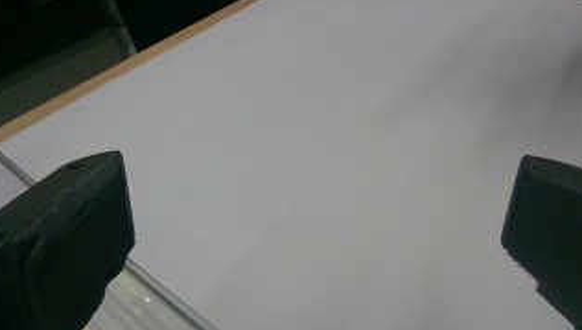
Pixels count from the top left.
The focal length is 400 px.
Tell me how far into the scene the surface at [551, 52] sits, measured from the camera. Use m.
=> 0.325 metres, roughly.
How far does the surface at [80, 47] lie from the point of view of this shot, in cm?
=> Somewhere near 169.0 centimetres.
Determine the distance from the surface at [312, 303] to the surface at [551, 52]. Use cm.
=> approx 29.1 centimetres
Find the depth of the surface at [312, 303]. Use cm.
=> Depth: 17.8 centimetres.
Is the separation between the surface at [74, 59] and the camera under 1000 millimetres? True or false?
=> false
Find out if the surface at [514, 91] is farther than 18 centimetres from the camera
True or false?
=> true
